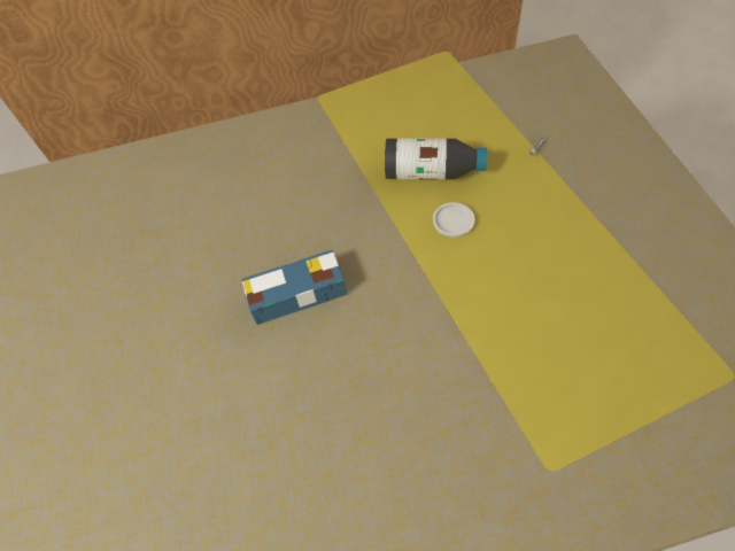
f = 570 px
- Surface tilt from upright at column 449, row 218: 90°
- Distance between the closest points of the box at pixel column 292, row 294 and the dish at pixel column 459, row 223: 135 mm
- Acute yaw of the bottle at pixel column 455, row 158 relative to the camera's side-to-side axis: 4°
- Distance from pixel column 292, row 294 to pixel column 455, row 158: 273 mm
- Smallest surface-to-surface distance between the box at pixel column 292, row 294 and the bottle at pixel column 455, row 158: 139 mm
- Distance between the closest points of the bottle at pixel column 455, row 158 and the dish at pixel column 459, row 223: 35 mm
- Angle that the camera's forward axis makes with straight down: 33°
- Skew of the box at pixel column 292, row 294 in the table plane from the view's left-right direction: 19°
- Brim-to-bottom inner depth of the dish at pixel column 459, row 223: 6 mm
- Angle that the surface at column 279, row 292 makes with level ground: 0°
